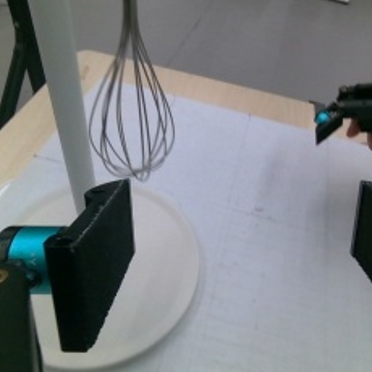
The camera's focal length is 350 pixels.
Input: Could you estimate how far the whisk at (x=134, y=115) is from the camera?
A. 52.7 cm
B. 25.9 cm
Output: A. 52.7 cm
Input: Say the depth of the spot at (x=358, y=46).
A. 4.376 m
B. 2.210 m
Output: B. 2.210 m
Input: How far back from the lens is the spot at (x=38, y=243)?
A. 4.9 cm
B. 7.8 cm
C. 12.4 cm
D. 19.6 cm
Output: B. 7.8 cm
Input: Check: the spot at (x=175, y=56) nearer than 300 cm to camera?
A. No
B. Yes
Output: B. Yes
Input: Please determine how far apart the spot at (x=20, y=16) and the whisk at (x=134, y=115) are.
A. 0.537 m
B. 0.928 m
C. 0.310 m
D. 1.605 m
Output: B. 0.928 m
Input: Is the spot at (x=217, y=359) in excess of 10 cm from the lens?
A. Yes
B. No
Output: A. Yes
